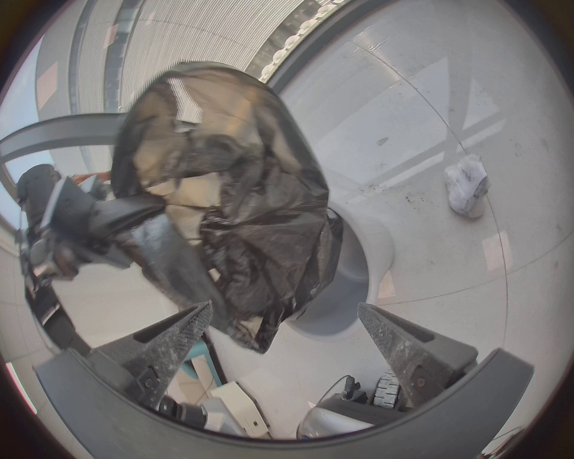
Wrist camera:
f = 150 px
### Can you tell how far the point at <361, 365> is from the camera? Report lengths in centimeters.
That's 36.5 centimeters.

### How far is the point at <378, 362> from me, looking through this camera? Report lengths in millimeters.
Estimated at 328 millimeters.

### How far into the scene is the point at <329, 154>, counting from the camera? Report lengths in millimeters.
The camera is 445 millimeters from the point at <329, 154>.

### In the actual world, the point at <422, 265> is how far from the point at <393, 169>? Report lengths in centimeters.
About 23.5 centimeters apart.

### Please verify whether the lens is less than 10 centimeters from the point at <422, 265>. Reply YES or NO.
NO

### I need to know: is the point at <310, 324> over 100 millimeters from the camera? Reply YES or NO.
YES

